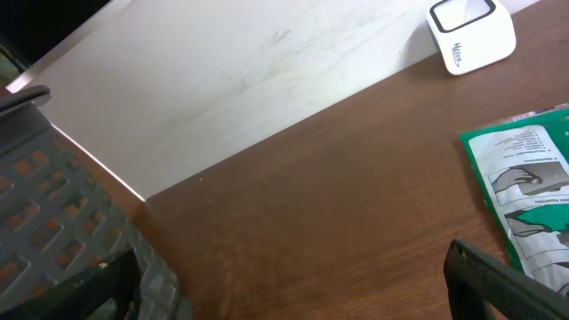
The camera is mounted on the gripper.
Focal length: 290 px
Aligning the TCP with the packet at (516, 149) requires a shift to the right.
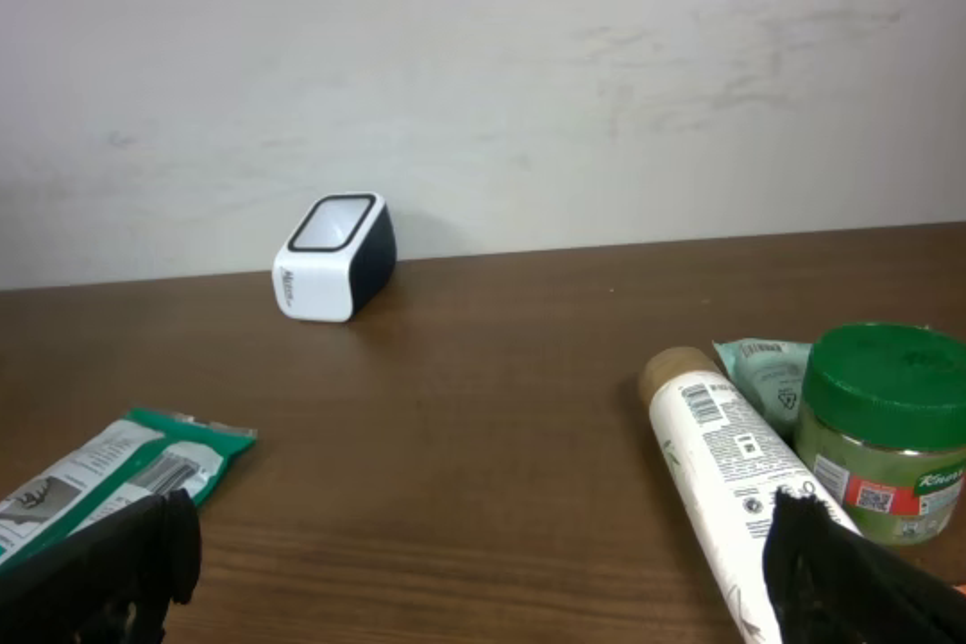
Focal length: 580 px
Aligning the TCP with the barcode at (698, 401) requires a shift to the right.
